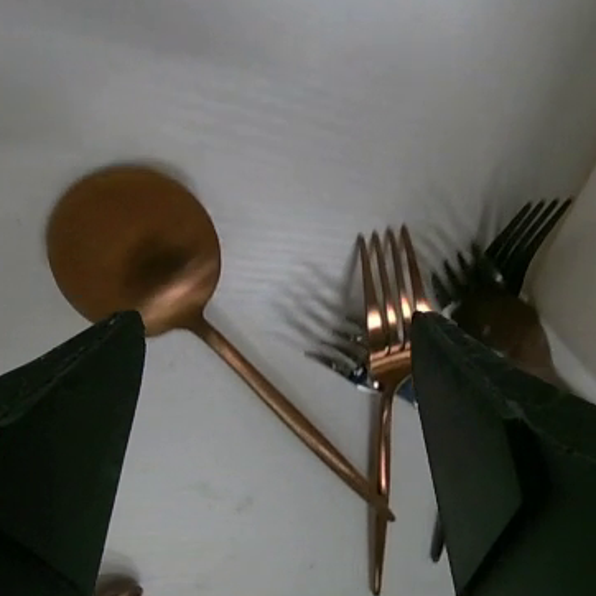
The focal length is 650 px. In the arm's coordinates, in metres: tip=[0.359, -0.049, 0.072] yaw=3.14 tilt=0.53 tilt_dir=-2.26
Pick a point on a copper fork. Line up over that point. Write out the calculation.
Copper fork: at (389, 311)
Going straight down, the gripper lands at: (214, 227)
Error right in the image ≈ 0.061 m
Error up in the image ≈ -0.044 m
Image right, in the arm's axes = (cos(yaw), sin(yaw)) = (cos(3.14), sin(3.14)) = (-1.000, 0.002)
Image up, in the arm's axes = (-sin(yaw), cos(yaw)) = (-0.002, -1.000)
Move = error right × image right + error up × image up = 0.061 × (-1.000, 0.002) + (-0.044) × (-0.002, -1.000) = (-0.061, 0.044) m
Target = tip + move = (0.359, -0.049) + (-0.061, 0.044) = (0.298, -0.005) m
Distance to move = √((-0.061)² + 0.044²) = 0.075 m
Lined up before the move (within 0.02 m)? 0.075 ≥ 0.02, so no
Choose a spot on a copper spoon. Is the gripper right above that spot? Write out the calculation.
Copper spoon: at (134, 244)
Going straight down, the gripper lands at: (214, 227)
Error right in the image ≈ -0.025 m
Error up in the image ≈ 0.001 m
Image right, in the arm's axes = (cos(yaw), sin(yaw)) = (cos(3.14), sin(3.14)) = (-1.000, 0.002)
Image up, in the arm's axes = (-sin(yaw), cos(yaw)) = (-0.002, -1.000)
Move = error right × image right + error up × image up = -0.025 × (-1.000, 0.002) + 0.001 × (-0.002, -1.000) = (0.025, -0.001) m
Target = tip + move = (0.359, -0.049) + (0.025, -0.001) = (0.384, -0.050) m
Distance to move = √(0.025² + (-0.001)²) = 0.025 m
Lined up (within 0.02 m)? 0.025 ≥ 0.02, so no
